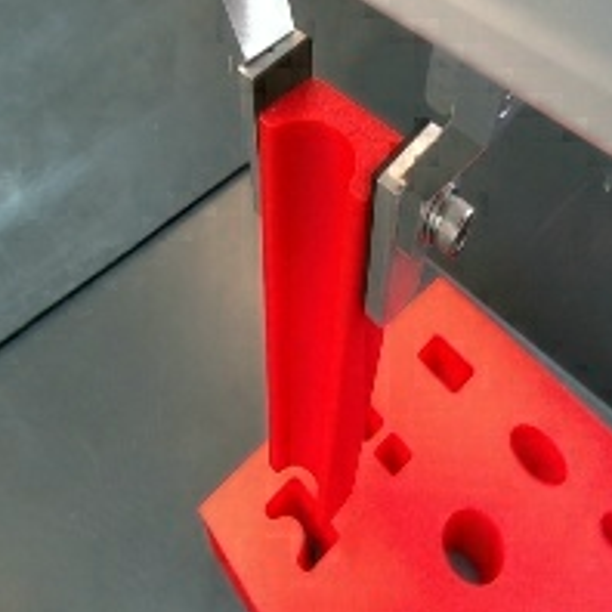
(1) Tell me how far into the scene the point at x=391, y=446 sits, measured from the camera. (Unit: centimeters) Leave out the unit.
Solution: 31.7
(2) Give a pixel on the bar, and its distance along the optical axis in centimeters.
Solution: x=316, y=316, 15.6 cm
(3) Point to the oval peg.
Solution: not visible
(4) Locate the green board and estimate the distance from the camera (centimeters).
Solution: not visible
